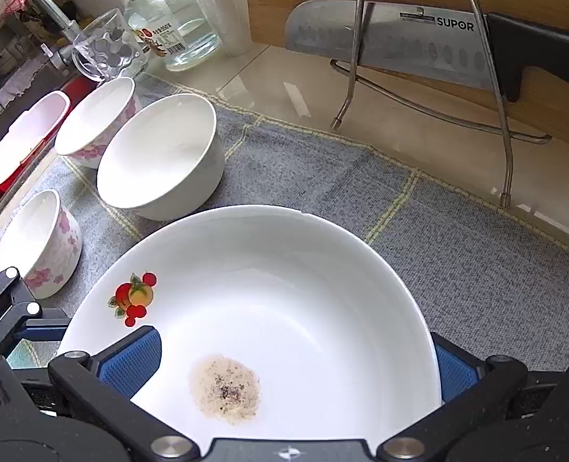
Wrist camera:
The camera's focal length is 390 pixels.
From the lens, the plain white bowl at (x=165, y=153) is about 33 cm away.
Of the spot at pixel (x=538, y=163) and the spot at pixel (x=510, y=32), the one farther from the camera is the spot at pixel (x=538, y=163).
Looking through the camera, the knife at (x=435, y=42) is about 19 cm away.
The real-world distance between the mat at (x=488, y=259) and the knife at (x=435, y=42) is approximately 13 cm.
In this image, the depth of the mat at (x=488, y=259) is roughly 21 cm.
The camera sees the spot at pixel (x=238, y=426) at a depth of 14 cm.
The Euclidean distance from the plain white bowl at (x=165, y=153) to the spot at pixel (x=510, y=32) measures 28 cm.
